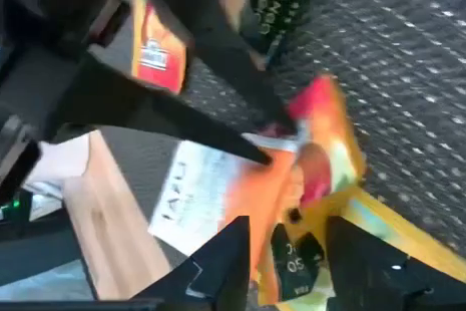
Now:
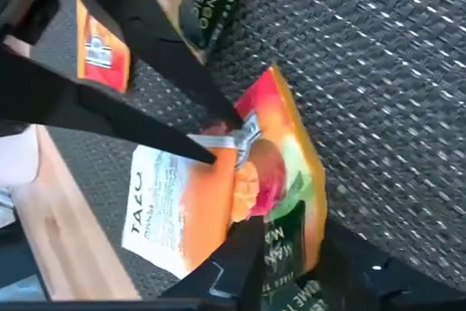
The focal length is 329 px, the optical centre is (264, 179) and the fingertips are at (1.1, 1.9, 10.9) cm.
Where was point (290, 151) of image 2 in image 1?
[336, 156]
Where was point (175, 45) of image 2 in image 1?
[245, 52]
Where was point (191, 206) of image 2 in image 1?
[235, 200]
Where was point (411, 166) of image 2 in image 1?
out of view
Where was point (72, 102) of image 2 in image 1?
[148, 108]
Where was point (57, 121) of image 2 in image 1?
[135, 124]
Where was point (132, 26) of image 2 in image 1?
[203, 35]
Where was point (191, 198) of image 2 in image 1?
[236, 193]
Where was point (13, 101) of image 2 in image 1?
[102, 108]
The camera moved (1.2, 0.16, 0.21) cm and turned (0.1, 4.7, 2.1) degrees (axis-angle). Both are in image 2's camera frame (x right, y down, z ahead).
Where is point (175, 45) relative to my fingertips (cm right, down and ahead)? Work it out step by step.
Same point in image 1: (245, 52)
Lens distortion: small
Corrected for the turn = (245, 52) rotated by (-0.1, -4.7, -2.1) degrees = (213, 53)
Parallax in x = 213 - 175 = 38 px
Pixels from centre = 213 - 264 = -51 px
Depth = (focal length * move right - pixels from centre * move ahead) / parallax = (329 * 1.2 - (-51) * 0.21) / 38 = (394.8 - (-10.71)) / 38 = 405.51 / 38 = 10.7 cm
Right of the camera = (x - centre x) * depth / focal length = (175 - 264) * 10.7 / 329 = -2.9 cm
Down from the camera = (y - centre y) * depth / focal length = (45 - 179) * 10.7 / 329 = -4.4 cm
Offset = (right, down, depth) - fingertips = (-2.9, -4.4, 10.7) - (1.1, 1.9, 10.9) = (-4.0, -6.3, -0.2) cm
Would closing now pinch that exact spot? no
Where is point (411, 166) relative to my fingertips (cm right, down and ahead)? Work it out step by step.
Same point in image 1: out of view, so can't triangulate
Depth ≈ 9.6 cm
Right of the camera = (x - centre x) * depth / focal length = (411 - 264) * 9.6 / 329 = 4.3 cm
Down from the camera = (y - centre y) * depth / focal length = (166 - 179) * 9.6 / 329 = -0.4 cm
Offset = (right, down, depth) - fingertips = (4.3, -0.4, 9.6) - (1.1, 1.9, 10.9) = (3.2, -2.3, -1.3) cm
Would closing now pinch that exact spot? no
